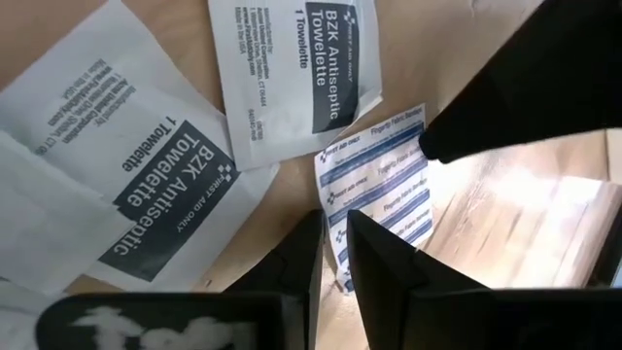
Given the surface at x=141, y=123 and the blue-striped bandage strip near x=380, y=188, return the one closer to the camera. the surface at x=141, y=123
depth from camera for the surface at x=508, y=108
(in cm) 11.0 cm
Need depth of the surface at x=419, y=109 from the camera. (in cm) 12.9 cm
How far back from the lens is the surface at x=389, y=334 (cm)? 6.9 cm
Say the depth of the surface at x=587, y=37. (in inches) 3.5 in
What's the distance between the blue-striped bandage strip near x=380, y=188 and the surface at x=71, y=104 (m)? 0.101 m
